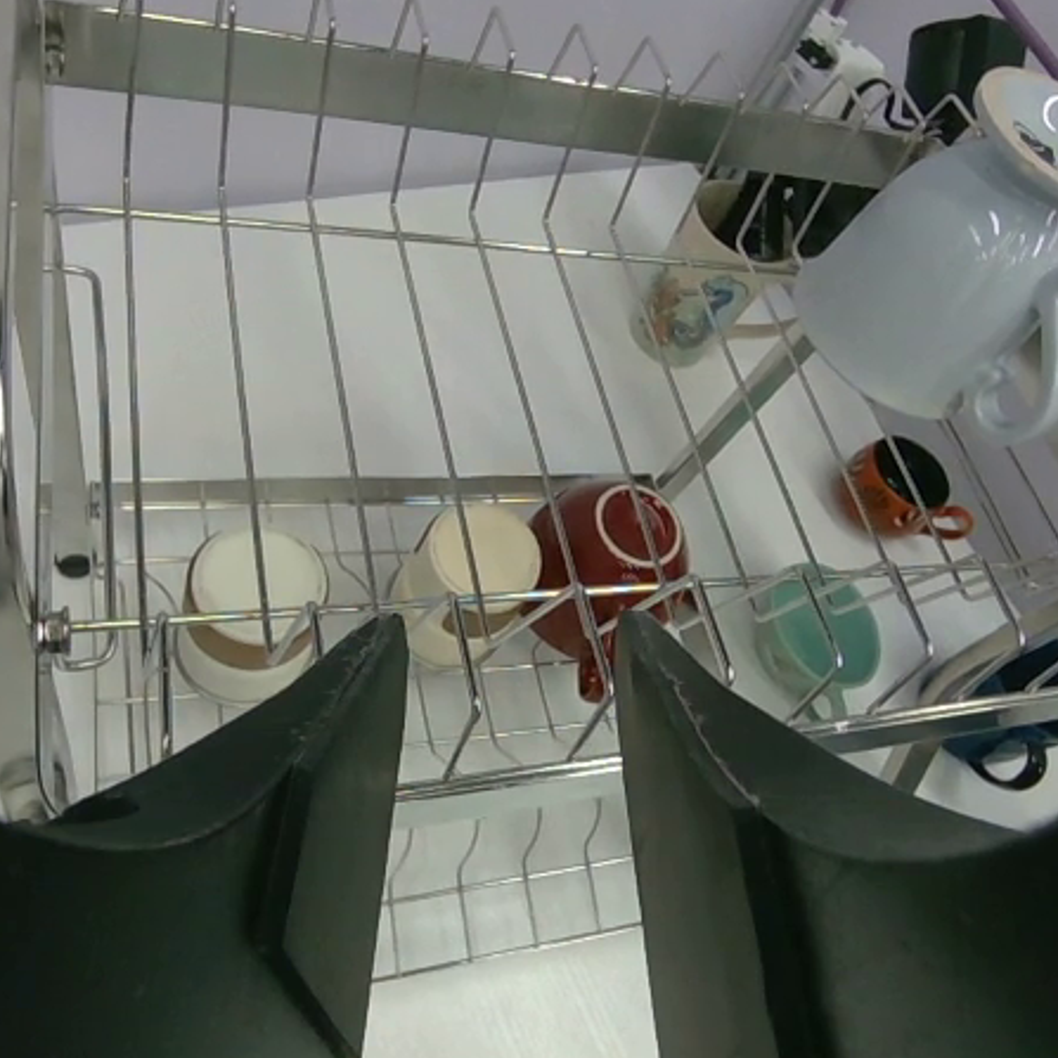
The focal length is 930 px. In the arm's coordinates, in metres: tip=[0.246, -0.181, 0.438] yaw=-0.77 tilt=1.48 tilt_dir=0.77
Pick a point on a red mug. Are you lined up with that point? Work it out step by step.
Red mug: pixel (602, 521)
Going straight down, the gripper lands at: (261, 985)
Error right in the picture ≈ 0.148 m
Error up in the picture ≈ 0.237 m
Picture right, in the arm's axes = (cos(yaw), sin(yaw)) = (cos(-0.77), sin(-0.77)) = (0.718, -0.696)
Picture up, in the arm's axes = (-sin(yaw), cos(yaw)) = (0.696, 0.718)
Move = error right · picture right + error up · picture up = 0.148 · (0.718, -0.696) + 0.237 · (0.696, 0.718) = (0.271, 0.067) m
Target = tip + move = (0.246, -0.181) + (0.271, 0.067) = (0.517, -0.114) m
Distance to move = √(0.271² + 0.067²) = 0.279 m
Lined up (within 0.02 m)? 0.279 ≥ 0.02, so no
